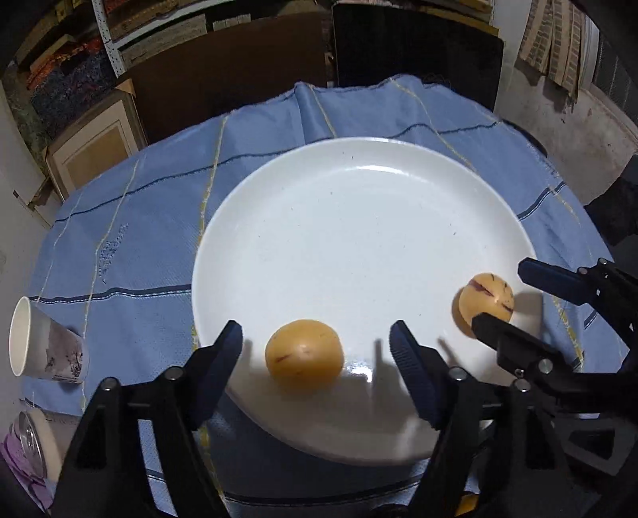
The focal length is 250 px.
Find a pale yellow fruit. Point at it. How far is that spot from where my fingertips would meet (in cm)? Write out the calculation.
Where the fingertips would meet: at (314, 326), depth ≈ 13.1 cm
Pale yellow fruit: at (304, 353), depth ≈ 11.6 cm
Ahead = object depth − fingertip depth = 11.6 − 13.1 = -1.5 cm
Right of the fingertips ≈ -0.5 cm
Down from the fingertips ≈ 1.0 cm
Straight-line distance = √(ahead² + right² + down²) = √((-1.5)² + (-0.5)² + 1.0²) = 1.9 cm
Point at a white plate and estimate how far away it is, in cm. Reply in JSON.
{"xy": [357, 236], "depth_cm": 19.4}
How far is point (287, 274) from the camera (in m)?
0.179
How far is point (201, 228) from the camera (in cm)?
21.6
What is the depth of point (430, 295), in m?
0.164
